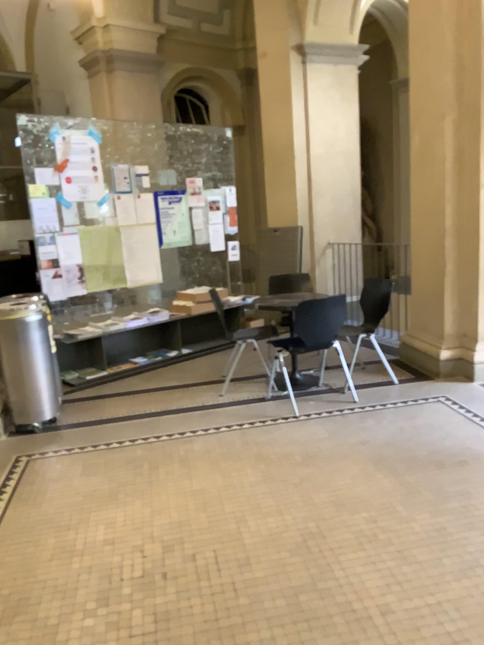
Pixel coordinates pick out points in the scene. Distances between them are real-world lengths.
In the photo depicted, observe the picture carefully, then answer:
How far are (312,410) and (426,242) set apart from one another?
1.73 metres

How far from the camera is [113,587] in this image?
81.9 inches

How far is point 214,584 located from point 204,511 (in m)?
0.53

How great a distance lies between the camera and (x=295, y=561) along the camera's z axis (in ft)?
7.04

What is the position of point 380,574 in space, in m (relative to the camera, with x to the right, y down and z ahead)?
(0.53, 0.99, 2.04)

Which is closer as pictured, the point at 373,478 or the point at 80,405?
the point at 373,478

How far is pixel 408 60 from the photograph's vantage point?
4328 millimetres

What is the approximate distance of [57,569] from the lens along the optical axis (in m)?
2.21

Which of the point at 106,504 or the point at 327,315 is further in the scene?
the point at 327,315

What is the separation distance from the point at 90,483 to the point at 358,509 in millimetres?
1458

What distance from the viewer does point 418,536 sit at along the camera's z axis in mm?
2252

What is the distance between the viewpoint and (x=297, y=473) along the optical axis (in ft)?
9.45

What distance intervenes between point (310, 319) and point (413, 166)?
1588 millimetres

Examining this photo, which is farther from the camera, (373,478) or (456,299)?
(456,299)

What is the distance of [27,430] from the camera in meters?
3.73

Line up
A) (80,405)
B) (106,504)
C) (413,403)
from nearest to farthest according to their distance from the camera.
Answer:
(106,504), (413,403), (80,405)

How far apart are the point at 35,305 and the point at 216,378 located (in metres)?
1.73

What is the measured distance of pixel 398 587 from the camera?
6.46 feet

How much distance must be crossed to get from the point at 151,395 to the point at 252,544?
223cm

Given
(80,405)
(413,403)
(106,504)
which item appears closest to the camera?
(106,504)

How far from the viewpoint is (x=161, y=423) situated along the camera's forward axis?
12.2ft

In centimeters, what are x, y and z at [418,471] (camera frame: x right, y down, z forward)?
(93, 80, 280)

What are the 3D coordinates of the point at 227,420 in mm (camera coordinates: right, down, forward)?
(-113, 702, 3682)
